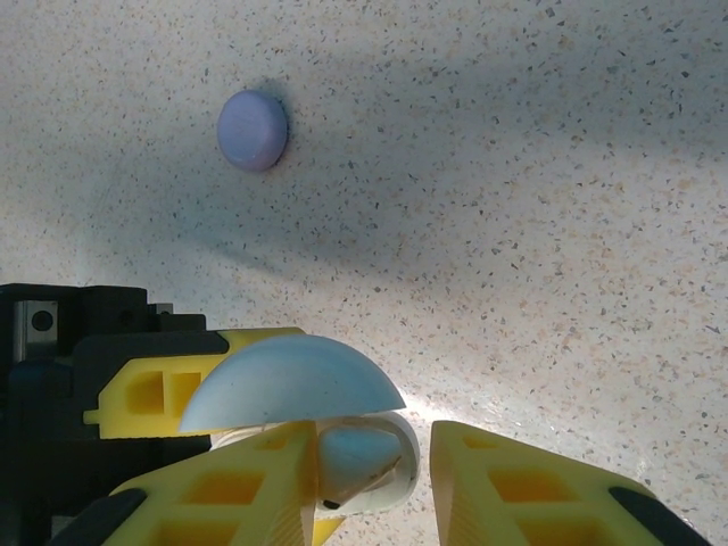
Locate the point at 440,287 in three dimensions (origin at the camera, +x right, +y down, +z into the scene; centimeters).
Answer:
(4.1, 0.5, 24.2)

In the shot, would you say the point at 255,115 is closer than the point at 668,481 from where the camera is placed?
No

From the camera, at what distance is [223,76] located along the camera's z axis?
0.989 ft

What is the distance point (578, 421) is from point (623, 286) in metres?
0.069

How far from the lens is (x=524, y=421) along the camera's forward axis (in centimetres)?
22.7

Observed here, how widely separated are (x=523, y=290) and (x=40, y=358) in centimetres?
19.6

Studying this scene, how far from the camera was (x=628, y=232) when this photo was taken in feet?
0.651

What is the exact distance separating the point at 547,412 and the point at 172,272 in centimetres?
27.9

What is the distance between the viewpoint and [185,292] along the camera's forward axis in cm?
33.7

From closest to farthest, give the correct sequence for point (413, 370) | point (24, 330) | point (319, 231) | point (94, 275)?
point (24, 330)
point (413, 370)
point (319, 231)
point (94, 275)

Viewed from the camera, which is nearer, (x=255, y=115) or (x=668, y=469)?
(x=668, y=469)

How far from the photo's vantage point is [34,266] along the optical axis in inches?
17.23

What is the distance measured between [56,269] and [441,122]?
1.277 feet

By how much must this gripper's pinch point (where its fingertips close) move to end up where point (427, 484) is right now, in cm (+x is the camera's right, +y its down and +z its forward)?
(3.4, 8.5, 16.3)

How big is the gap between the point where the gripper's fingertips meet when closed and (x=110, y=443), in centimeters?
8.9

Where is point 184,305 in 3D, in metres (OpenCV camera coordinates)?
(-0.138, 0.021, 0.339)

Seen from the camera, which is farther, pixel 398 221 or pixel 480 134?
pixel 398 221

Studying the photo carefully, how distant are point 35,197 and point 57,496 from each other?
411mm

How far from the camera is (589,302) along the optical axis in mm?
208

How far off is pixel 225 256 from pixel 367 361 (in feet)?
0.805

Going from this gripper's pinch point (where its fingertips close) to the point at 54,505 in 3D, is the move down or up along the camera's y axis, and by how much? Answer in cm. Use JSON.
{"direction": "down", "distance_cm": 2.6}

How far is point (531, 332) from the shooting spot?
0.727 ft

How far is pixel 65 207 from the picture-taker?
1.327 feet

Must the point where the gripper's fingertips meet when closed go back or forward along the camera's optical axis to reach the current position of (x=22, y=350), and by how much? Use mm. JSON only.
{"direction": "forward", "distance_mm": 30}

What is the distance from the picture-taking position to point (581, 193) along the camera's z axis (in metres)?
0.206

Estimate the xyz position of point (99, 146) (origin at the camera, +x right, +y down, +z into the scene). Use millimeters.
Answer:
(-225, -111, 372)

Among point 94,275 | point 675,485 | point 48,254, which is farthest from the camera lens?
point 48,254
